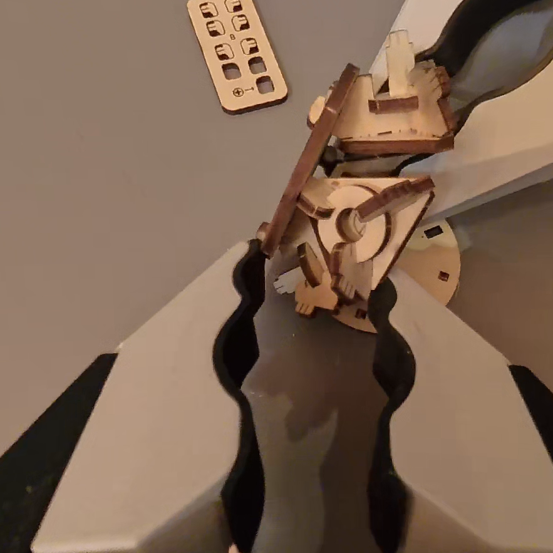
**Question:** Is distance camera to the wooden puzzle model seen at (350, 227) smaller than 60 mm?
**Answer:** No.

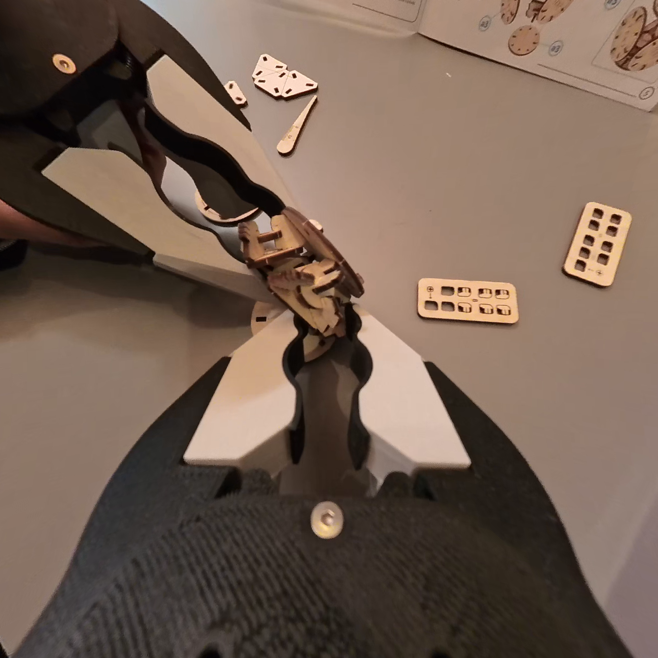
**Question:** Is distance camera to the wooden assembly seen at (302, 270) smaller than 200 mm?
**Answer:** Yes.

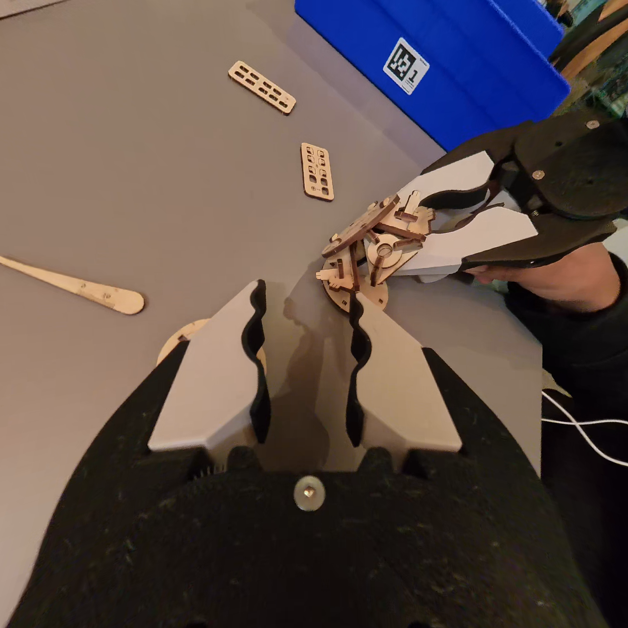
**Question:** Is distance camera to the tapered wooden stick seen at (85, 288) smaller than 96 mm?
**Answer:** No.

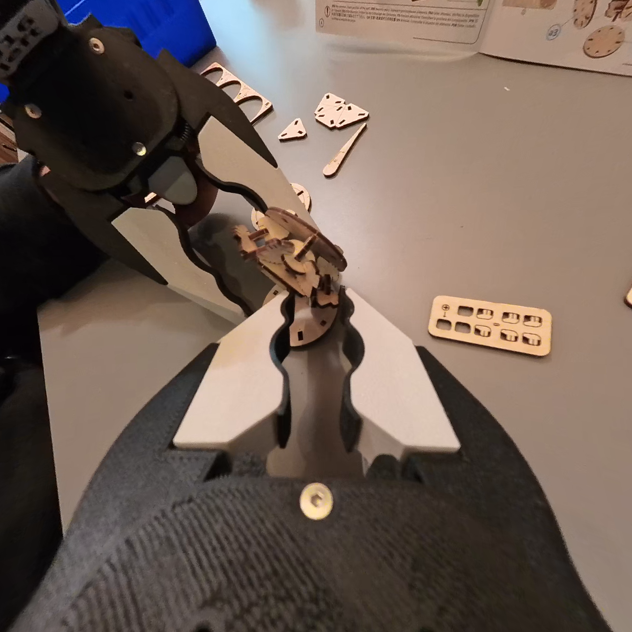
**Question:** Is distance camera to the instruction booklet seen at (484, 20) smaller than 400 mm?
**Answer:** Yes.

